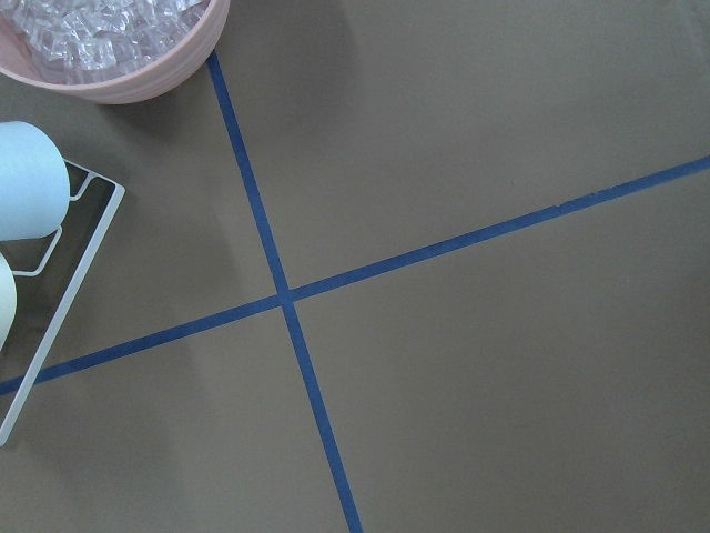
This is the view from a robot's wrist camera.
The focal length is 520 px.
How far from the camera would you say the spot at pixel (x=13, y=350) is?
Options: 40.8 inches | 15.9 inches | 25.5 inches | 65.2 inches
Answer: 15.9 inches
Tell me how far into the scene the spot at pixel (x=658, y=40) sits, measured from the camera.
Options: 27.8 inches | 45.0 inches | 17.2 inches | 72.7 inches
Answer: 17.2 inches
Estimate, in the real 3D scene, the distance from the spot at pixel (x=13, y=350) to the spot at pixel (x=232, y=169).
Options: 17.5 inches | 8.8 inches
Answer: 8.8 inches
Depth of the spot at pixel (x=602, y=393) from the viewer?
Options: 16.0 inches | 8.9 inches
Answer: 16.0 inches
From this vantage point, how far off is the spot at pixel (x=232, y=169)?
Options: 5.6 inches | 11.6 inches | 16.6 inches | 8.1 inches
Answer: 16.6 inches
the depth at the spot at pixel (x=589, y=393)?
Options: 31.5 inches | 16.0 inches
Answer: 16.0 inches
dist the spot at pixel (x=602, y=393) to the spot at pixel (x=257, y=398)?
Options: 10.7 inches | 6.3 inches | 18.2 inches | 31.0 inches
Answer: 10.7 inches
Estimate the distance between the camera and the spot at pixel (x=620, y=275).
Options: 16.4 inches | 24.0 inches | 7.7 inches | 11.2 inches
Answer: 16.4 inches
